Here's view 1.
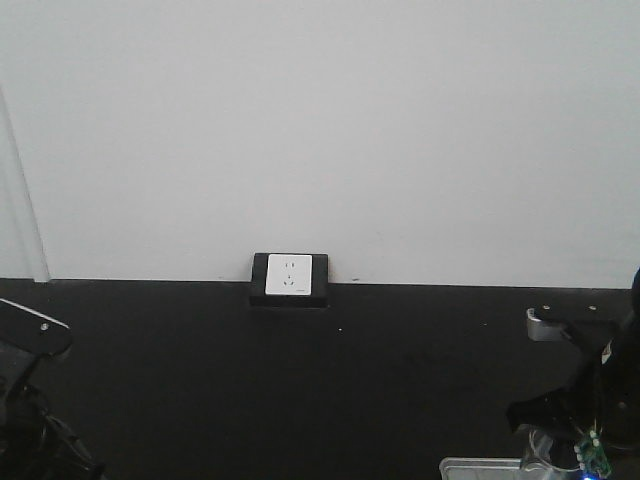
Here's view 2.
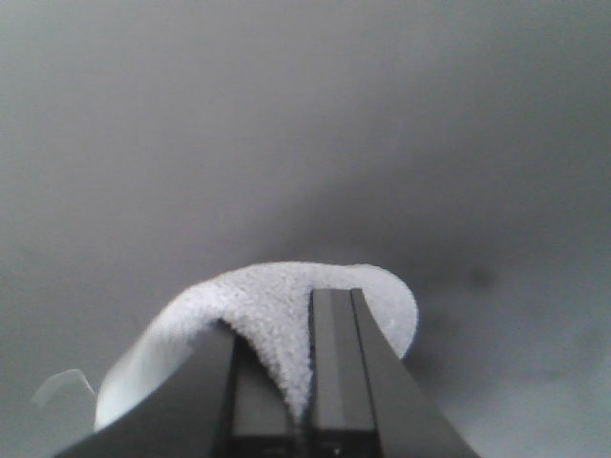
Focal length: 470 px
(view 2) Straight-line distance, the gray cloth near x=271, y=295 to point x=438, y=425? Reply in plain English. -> The gray cloth near x=271, y=295 and point x=438, y=425 sit about 4.8cm from each other.
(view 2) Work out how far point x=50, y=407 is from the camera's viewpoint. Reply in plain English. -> The distance between the lens and point x=50, y=407 is 31.3cm.
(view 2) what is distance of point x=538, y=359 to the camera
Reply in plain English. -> From the lens, point x=538, y=359 is about 26.7cm away.
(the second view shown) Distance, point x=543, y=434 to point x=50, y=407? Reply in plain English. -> Straight-line distance, point x=543, y=434 to point x=50, y=407: 30.1cm.
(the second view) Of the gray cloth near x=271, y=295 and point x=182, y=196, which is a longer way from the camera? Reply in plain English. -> Looking at the gray cloth near x=271, y=295 and point x=182, y=196, the one further back is point x=182, y=196.
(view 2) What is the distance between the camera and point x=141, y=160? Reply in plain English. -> Looking through the camera, point x=141, y=160 is about 35.6cm away.
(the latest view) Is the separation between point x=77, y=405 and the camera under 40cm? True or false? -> True.
